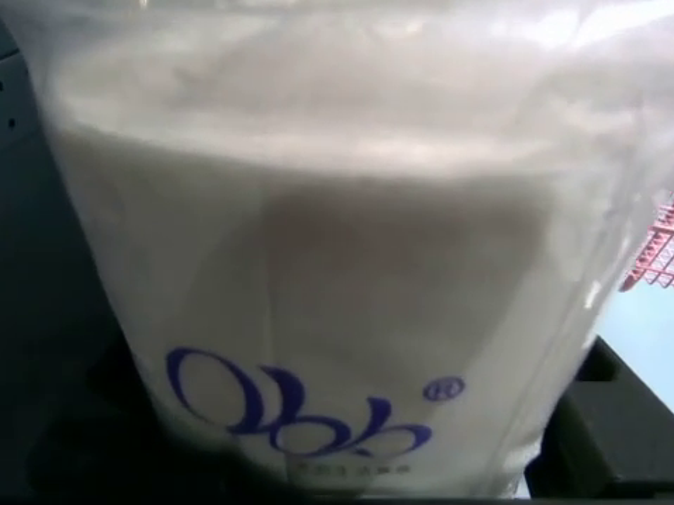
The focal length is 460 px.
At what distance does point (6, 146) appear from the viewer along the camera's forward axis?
10.90 inches

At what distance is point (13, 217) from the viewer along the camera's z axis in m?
0.24

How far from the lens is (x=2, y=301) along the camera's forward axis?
8.08 inches

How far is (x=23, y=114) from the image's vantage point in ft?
0.96
